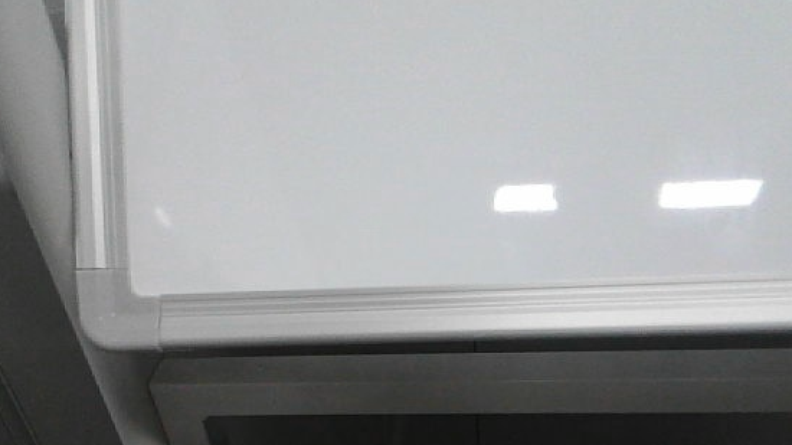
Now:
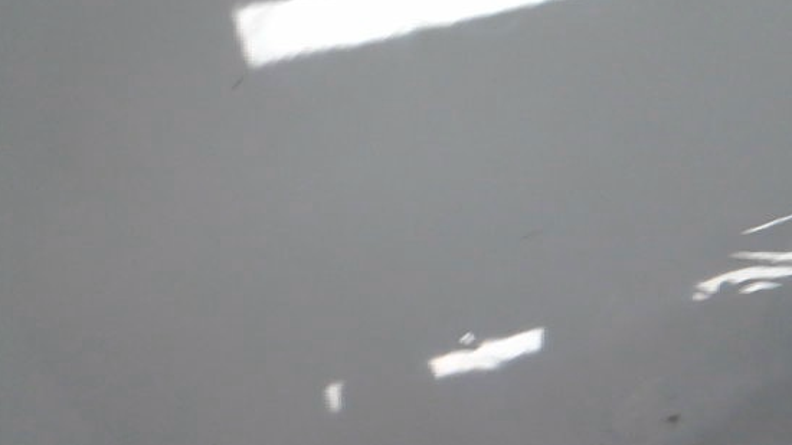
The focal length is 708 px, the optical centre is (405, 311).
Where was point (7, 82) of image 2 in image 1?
out of view
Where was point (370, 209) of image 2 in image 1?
out of view
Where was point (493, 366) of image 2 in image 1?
out of view
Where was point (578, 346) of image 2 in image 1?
out of view
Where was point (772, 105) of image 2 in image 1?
out of view
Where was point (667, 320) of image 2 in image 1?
out of view
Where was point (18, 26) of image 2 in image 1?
out of view
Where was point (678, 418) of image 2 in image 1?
out of view
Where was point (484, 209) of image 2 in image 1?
out of view
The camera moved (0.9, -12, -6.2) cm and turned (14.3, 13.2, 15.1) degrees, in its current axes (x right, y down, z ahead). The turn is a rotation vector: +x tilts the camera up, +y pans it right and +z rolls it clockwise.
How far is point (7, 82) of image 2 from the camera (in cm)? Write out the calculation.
Same point in image 1: out of view, so can't triangulate
Estimated depth ≈ 34.2 cm
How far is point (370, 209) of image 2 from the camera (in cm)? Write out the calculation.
Same point in image 1: out of view, so can't triangulate
Estimated depth ≈ 35.0 cm
